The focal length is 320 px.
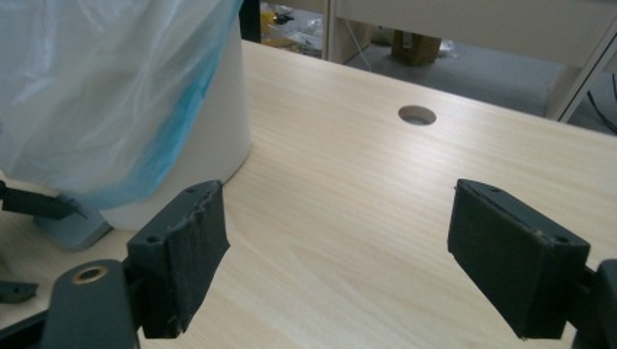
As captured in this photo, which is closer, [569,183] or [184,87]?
[184,87]

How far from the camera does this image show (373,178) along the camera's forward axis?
334 millimetres

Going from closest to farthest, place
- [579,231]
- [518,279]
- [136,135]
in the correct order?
1. [518,279]
2. [136,135]
3. [579,231]

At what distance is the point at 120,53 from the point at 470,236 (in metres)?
0.19

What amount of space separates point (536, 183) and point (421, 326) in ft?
0.70

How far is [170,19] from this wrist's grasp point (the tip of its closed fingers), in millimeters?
149

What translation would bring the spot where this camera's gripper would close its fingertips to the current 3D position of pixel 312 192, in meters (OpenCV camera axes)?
(-0.005, 0.012, 0.207)

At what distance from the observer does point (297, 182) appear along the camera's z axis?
12.96 inches

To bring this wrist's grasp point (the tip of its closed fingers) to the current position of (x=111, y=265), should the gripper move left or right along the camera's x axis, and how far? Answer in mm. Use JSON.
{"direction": "left", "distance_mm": 48}

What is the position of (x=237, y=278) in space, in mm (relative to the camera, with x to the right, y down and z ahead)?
(-56, 84, 254)

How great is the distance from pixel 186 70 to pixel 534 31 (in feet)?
4.89

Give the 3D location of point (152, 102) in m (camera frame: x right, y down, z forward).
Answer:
(-0.100, -0.046, 0.202)

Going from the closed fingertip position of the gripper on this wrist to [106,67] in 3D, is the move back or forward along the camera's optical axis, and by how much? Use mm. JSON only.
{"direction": "forward", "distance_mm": 60}

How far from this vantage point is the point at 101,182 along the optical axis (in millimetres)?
217

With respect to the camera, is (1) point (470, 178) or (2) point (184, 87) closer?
(2) point (184, 87)

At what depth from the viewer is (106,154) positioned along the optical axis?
0.664 ft

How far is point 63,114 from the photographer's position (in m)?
0.17

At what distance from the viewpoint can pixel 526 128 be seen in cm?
40.0

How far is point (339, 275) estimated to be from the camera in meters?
0.26

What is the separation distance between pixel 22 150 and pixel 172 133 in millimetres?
85

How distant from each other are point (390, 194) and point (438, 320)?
0.12m

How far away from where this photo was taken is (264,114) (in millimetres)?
418

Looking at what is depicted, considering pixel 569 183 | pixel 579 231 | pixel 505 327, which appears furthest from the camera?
pixel 569 183

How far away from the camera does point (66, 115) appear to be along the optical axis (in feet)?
0.57

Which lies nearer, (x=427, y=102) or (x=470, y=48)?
(x=427, y=102)

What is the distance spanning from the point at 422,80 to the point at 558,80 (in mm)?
649

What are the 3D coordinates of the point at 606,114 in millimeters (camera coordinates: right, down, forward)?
(1472, -297, 1553)
